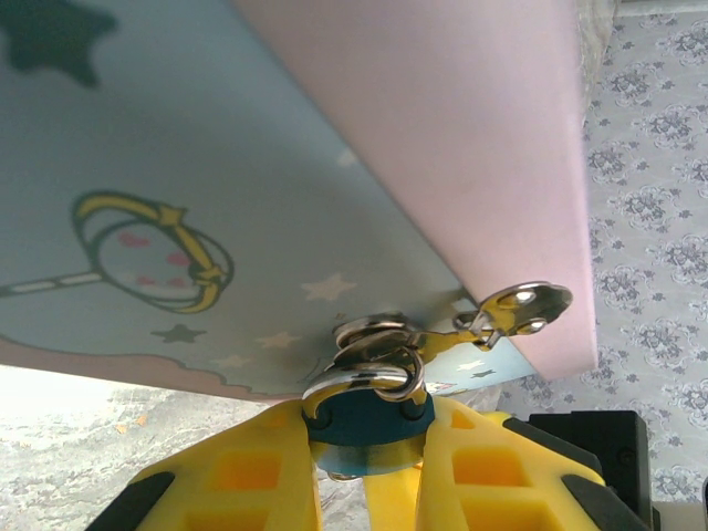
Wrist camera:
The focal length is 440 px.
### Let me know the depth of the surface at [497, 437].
Approximately 2.9 inches

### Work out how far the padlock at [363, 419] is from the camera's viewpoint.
Approximately 3.0 inches

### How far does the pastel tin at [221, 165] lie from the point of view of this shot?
Approximately 1.6 inches

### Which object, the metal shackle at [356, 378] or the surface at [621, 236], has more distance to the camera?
The surface at [621, 236]

